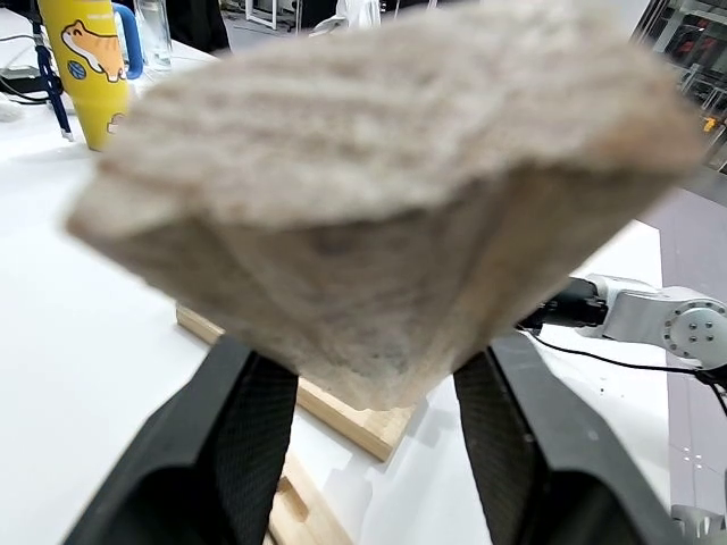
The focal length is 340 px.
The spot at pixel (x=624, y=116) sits 3.4 centimeters from the camera.
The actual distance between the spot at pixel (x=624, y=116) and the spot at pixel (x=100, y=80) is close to 65.8 centimeters.
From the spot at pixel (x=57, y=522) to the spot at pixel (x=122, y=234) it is 29.2 centimeters.
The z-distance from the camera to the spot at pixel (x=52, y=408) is 26.5 centimeters.
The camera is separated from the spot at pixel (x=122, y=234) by 3.8 centimeters.
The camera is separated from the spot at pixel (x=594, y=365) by 42.1 centimeters.
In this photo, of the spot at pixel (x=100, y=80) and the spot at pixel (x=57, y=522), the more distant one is the spot at pixel (x=100, y=80).
